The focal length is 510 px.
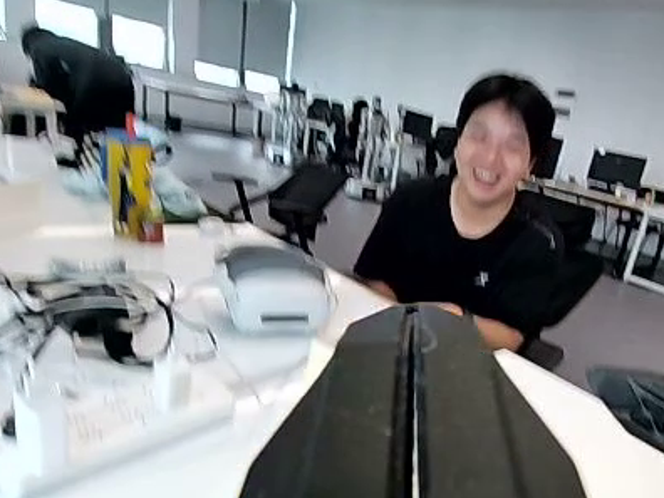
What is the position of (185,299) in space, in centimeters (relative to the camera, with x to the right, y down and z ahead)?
(-24.3, 8.7, 90.0)

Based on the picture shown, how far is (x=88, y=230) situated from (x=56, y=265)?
0.228 metres

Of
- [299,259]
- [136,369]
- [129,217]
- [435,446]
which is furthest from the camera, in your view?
[129,217]

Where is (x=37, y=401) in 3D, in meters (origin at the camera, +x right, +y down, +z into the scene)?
(-0.245, 0.130, 0.462)

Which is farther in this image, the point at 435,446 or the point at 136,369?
the point at 136,369

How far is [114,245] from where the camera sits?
1.106 meters

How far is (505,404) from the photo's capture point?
0.211ft

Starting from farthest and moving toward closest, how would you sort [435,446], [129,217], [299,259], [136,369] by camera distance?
1. [129,217]
2. [299,259]
3. [136,369]
4. [435,446]

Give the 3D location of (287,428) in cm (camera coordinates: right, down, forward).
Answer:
(-0.6, 2.4, 6.9)

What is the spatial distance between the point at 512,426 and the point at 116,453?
52.9 centimetres

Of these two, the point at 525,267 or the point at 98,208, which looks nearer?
the point at 525,267

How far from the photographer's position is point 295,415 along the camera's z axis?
7.1 cm

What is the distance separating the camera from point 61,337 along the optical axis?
68.3 centimetres

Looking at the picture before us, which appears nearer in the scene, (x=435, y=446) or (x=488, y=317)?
(x=435, y=446)

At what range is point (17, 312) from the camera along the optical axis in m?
0.727

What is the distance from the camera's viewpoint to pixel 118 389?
0.585m

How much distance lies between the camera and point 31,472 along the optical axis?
1.500 feet

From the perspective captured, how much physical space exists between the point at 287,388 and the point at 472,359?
0.618m

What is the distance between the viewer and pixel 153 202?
1175mm

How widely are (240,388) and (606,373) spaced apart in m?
0.507

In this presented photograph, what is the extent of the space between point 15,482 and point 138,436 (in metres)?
0.099

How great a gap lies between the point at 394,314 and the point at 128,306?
0.805 metres

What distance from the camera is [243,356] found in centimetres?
73.6
